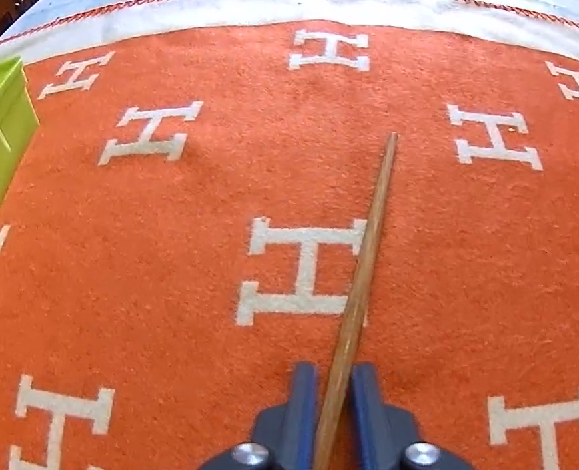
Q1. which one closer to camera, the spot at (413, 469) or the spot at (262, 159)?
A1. the spot at (413, 469)

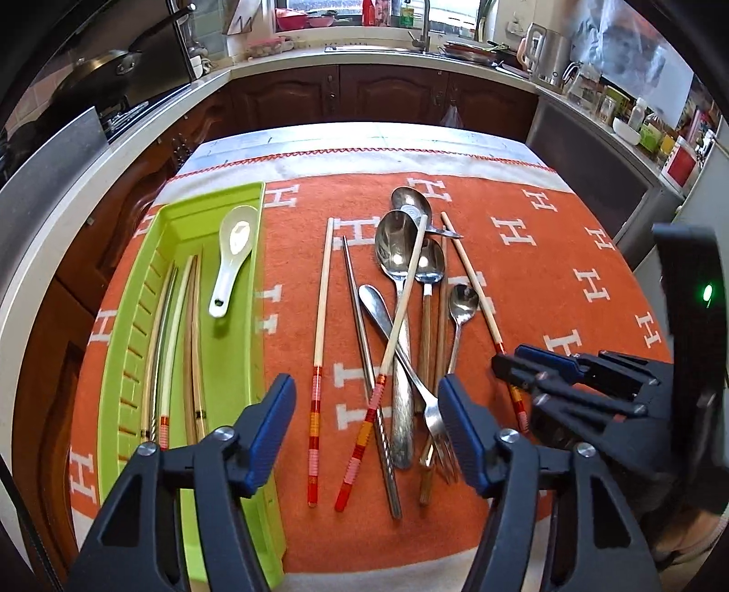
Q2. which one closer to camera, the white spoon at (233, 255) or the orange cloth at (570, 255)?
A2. the white spoon

